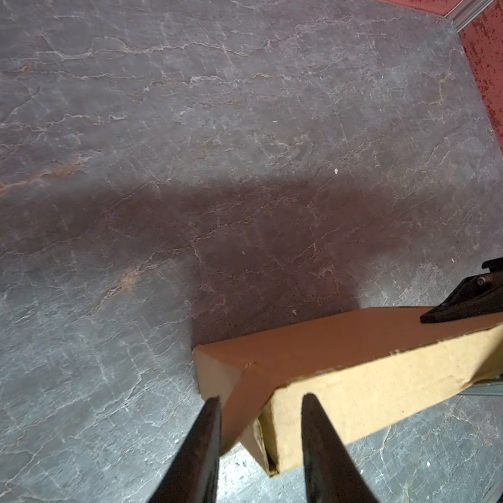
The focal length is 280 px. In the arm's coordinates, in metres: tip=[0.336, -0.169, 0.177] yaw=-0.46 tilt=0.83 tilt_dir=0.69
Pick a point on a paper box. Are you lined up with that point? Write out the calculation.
Paper box: at (380, 364)
Going straight down, the gripper lands at: (239, 401)
Offset right in the picture ~ 0.071 m
Offset up in the picture ~ 0.010 m
Picture right, in the arm's axes = (cos(yaw), sin(yaw)) = (cos(-0.46), sin(-0.46)) = (0.896, -0.444)
Picture up, in the arm's axes = (-sin(yaw), cos(yaw)) = (0.444, 0.896)
Move = offset right * picture right + offset up * picture up = 0.071 * (0.896, -0.444) + 0.010 * (0.444, 0.896) = (0.068, -0.023) m
Goal = tip + move = (0.336, -0.169) + (0.068, -0.023) = (0.404, -0.192) m
Distance to move = sqrt(0.068**2 + (-0.023)**2) = 0.072 m
Lined up (within 0.02 m)? 0.072 >= 0.02, so no
